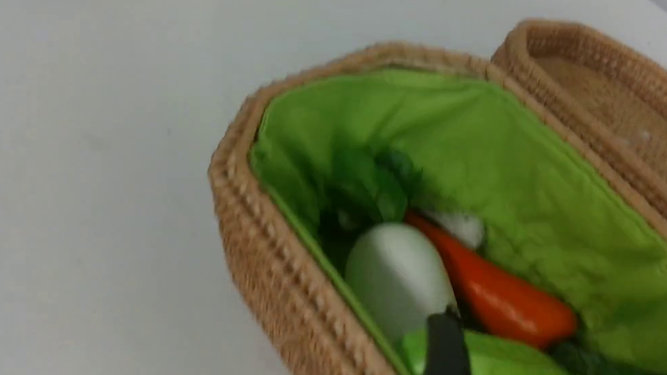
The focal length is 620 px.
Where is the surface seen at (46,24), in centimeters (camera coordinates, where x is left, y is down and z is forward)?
(24.9, -14.2, 55.4)

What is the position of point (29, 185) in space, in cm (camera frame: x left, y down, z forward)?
(21.4, -0.1, 44.6)

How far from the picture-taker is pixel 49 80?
0.510 meters

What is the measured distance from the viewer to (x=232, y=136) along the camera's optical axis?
0.298 meters

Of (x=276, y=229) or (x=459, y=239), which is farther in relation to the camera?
(x=459, y=239)

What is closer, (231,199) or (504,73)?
(231,199)

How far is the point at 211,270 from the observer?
0.406m

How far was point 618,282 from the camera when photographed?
0.302m

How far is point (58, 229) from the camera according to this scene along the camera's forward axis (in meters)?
0.424

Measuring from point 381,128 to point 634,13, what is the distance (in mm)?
370

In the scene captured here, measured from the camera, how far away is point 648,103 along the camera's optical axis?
0.438 metres

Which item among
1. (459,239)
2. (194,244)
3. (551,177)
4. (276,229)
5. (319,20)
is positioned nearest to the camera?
(276,229)

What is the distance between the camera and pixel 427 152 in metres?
0.357

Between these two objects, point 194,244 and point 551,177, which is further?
point 194,244

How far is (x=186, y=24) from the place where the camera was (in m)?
0.557

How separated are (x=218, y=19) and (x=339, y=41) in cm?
11.1

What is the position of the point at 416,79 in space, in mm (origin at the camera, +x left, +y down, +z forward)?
(-43, -56, 321)

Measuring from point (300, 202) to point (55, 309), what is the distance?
17.4 cm

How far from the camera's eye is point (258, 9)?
572mm

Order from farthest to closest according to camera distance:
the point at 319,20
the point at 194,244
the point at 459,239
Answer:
the point at 319,20 > the point at 194,244 > the point at 459,239

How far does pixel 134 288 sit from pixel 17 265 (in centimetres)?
7.9

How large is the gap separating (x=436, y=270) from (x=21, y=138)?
1.083ft
